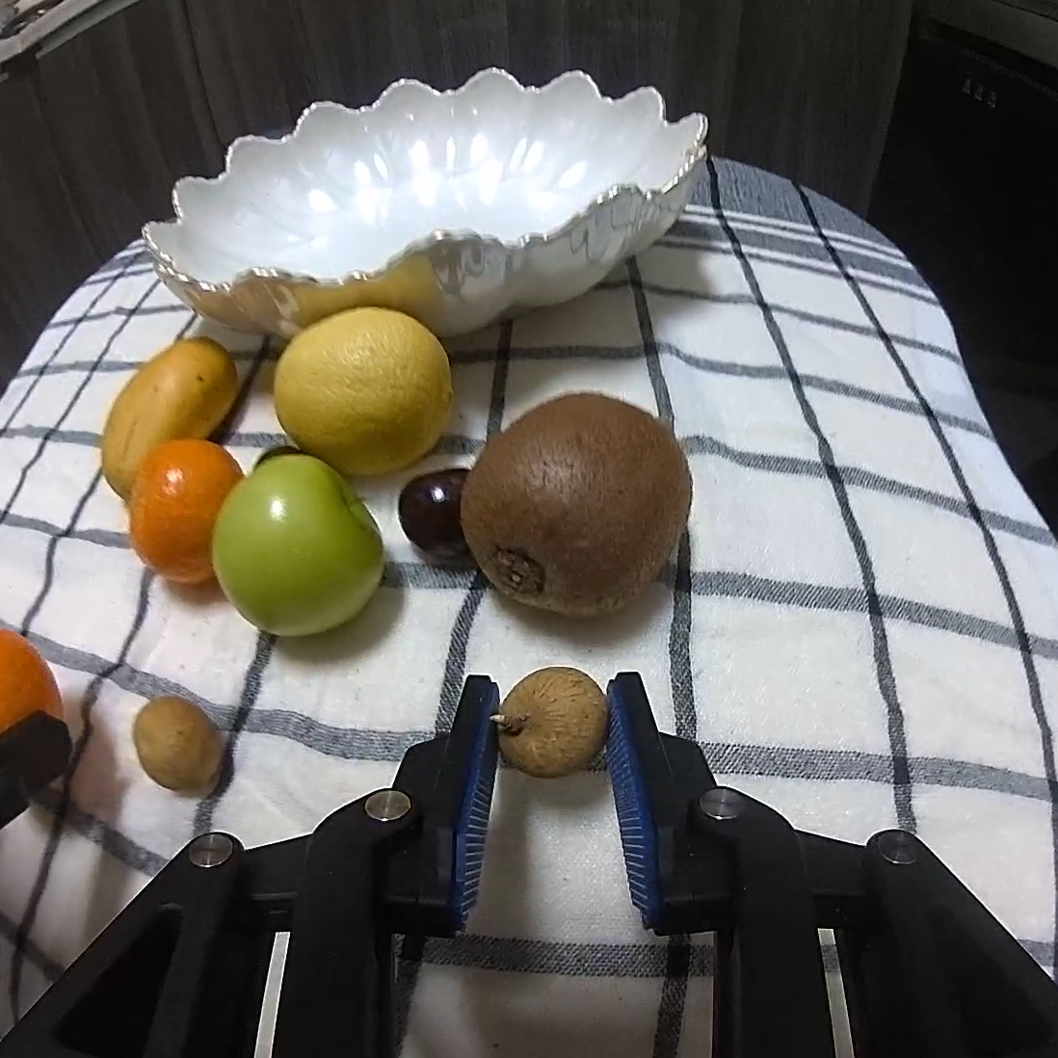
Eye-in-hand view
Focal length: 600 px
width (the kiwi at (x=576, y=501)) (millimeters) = 53
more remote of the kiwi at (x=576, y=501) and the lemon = lemon
